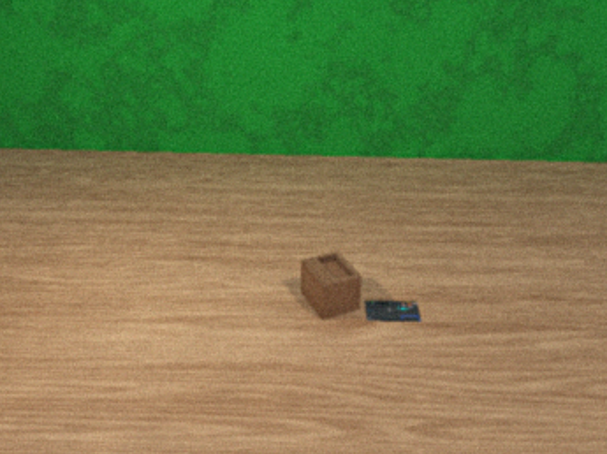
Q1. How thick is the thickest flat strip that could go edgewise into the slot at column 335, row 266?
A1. Approx. 3.3 cm.

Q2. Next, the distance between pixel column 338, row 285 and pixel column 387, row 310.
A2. Approx. 10.1 cm.

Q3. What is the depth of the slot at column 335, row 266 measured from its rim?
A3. Approx. 1.3 cm.

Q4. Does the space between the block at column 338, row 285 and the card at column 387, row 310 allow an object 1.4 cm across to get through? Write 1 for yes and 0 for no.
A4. 0

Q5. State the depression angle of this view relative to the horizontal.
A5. Approx. 30°.

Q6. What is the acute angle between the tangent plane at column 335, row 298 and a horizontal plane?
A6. Approx. 90°.

